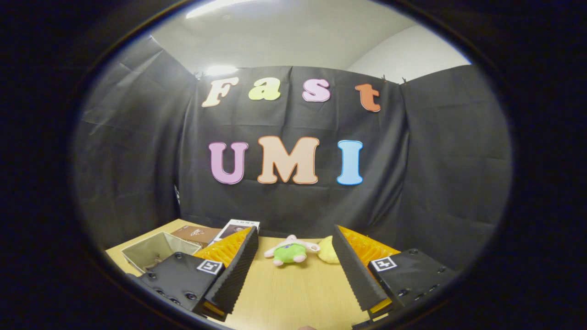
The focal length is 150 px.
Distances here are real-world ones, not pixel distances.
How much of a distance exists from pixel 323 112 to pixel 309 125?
0.143 metres

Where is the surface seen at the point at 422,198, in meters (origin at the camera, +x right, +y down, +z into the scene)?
(0.805, 0.207, 0.703)

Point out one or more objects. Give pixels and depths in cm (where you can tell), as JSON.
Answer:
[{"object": "bench", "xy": [293, 293]}, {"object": "small plush toy", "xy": [290, 251], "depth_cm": 50.7}, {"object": "open-topped fabric bin", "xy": [153, 251]}]

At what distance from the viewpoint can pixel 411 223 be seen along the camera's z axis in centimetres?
74.0

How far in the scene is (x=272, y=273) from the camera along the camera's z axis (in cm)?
44.5

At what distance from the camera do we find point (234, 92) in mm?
900

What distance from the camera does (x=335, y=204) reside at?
92.0cm

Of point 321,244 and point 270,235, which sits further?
point 270,235

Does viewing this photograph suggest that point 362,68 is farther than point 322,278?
Yes

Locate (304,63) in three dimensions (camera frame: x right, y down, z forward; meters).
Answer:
(0.116, -2.006, 1.856)

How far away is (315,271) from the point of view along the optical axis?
0.470 meters

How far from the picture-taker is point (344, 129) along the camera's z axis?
91.9cm

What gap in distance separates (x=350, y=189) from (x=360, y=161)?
0.711 feet

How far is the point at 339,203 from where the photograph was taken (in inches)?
36.16

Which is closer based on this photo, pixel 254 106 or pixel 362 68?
pixel 254 106

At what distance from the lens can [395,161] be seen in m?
0.890

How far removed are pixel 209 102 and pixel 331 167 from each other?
41.71 inches

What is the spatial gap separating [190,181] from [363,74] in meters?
1.687
